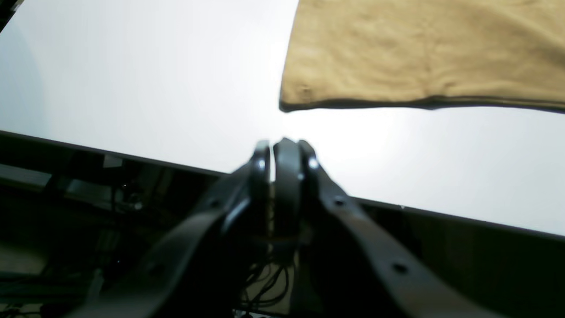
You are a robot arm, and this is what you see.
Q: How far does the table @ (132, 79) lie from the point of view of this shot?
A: 23.9cm from the camera.
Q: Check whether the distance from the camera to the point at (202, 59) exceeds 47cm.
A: No.
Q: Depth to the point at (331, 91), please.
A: 21.7cm or so.
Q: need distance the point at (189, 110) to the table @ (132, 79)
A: They're about 5.9cm apart.
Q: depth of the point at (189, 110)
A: The depth is 22.3cm.
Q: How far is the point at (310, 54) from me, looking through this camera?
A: Roughly 23.6cm from the viewpoint.
